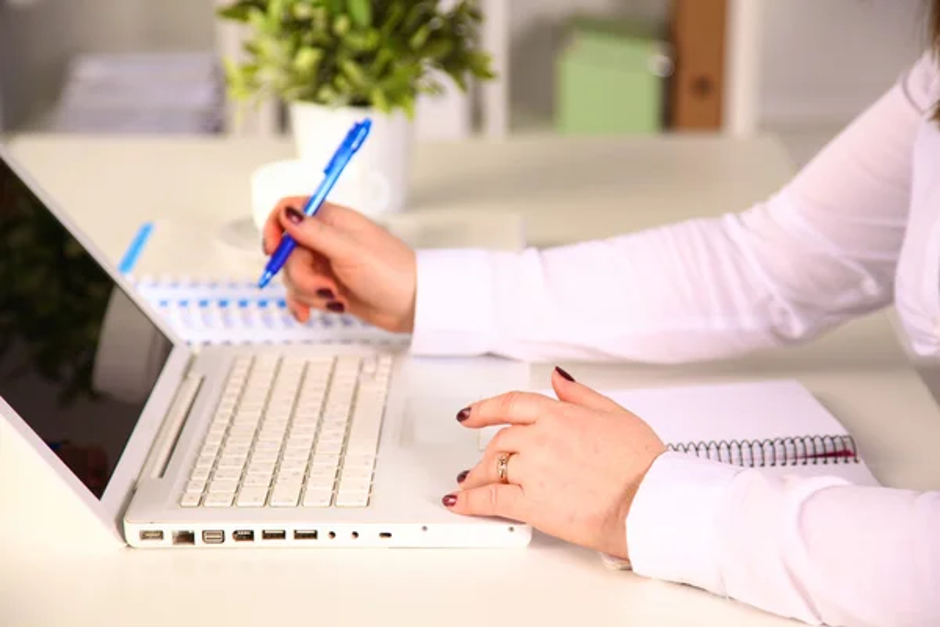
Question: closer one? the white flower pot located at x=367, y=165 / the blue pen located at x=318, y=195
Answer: the blue pen

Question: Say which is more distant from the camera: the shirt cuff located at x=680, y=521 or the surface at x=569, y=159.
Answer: the surface at x=569, y=159

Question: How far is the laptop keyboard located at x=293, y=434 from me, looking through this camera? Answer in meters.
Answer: around 1.295 meters

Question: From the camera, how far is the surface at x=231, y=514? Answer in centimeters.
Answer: around 120.6 centimeters

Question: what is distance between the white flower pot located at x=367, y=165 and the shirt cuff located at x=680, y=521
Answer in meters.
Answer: around 0.589 meters

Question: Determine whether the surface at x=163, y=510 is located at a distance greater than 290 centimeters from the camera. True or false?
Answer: false

